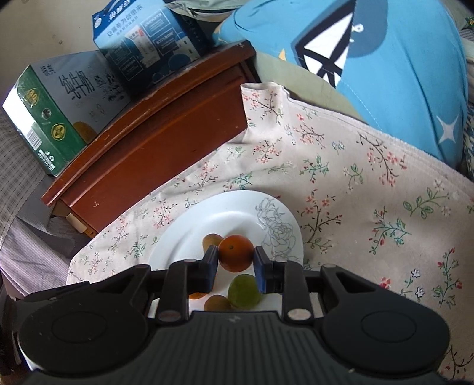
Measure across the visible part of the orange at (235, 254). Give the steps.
Physical size ≈ 2.5 cm
Edges: (235, 234), (235, 272)
Size in pixels = 272 - 234 = 38 px
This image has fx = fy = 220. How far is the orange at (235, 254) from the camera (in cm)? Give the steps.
Depth = focal length * physical size / size in pixels = 220 * 2.5 / 38 = 14.5 cm
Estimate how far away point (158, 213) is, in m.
0.36
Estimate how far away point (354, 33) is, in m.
0.10
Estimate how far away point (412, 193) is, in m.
0.13
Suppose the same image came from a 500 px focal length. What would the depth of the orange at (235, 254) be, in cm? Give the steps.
Depth = focal length * physical size / size in pixels = 500 * 2.5 / 38 = 32.9 cm
